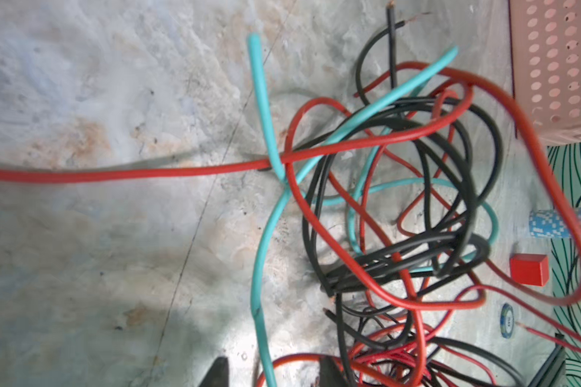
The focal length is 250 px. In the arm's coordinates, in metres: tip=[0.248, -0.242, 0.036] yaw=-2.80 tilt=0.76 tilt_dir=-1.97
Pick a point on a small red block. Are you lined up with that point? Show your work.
Small red block: pixel (529, 270)
Where the gripper would land, going straight down: (240, 341)
Offset right in the picture: about 0.389 m
Offset up in the picture: about 0.010 m
Picture right, in the arm's axes = (cos(yaw), sin(yaw)) = (cos(-2.80), sin(-2.80)) = (-0.942, -0.335)
Picture up, in the arm's axes = (-sin(yaw), cos(yaw)) = (0.335, -0.942)
Move = offset right * picture right + offset up * picture up = 0.389 * (-0.942, -0.335) + 0.010 * (0.335, -0.942) = (-0.363, -0.140) m
Target = tip + move = (0.248, -0.242) + (-0.363, -0.140) = (-0.115, -0.382) m
Length of the move = sqrt((-0.363)^2 + (-0.140)^2) = 0.389 m
Lined up (within 0.02 m)? 0.389 >= 0.02, so no
